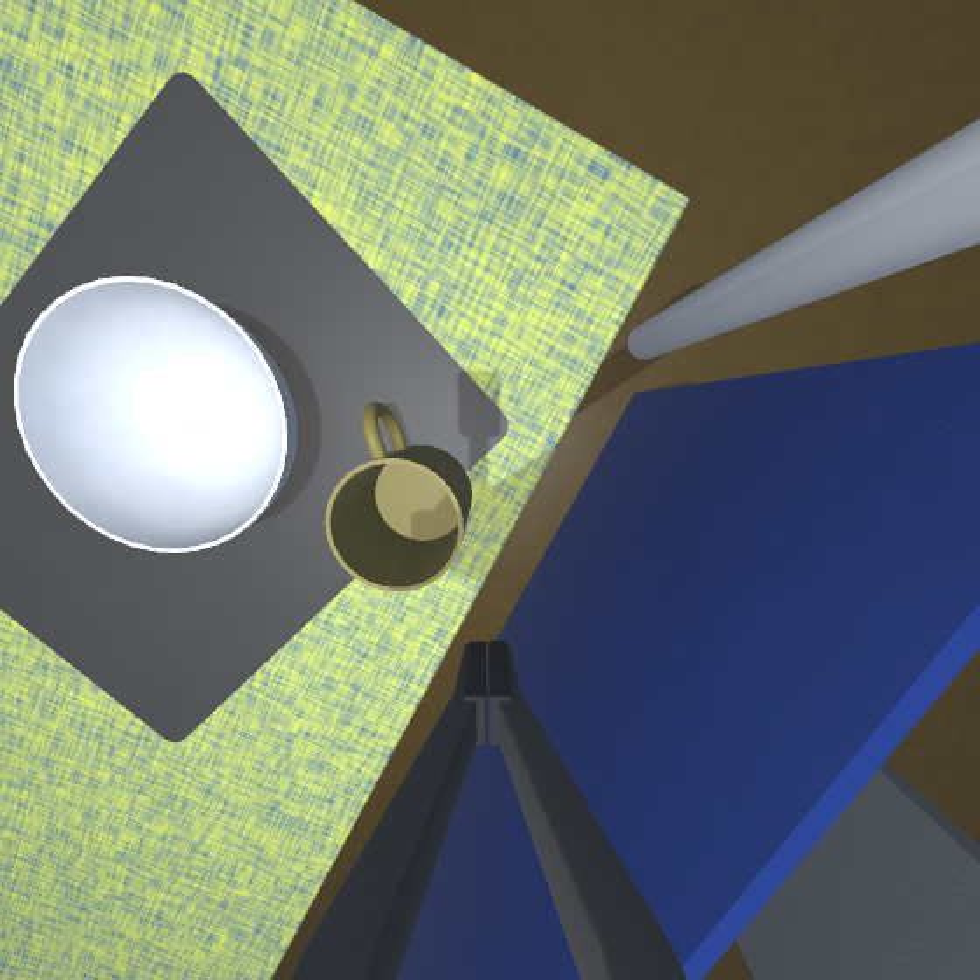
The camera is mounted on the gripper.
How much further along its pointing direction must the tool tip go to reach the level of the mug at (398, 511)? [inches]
Around 8 in to go.
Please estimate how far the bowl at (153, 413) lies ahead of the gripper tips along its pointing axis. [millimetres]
Still 190 mm.
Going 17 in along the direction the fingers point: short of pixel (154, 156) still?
no
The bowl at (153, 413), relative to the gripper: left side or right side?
The answer is left.
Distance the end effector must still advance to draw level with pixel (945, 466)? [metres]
Approximately 0.15 m.
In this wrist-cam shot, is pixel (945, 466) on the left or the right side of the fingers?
From what I can see, right.
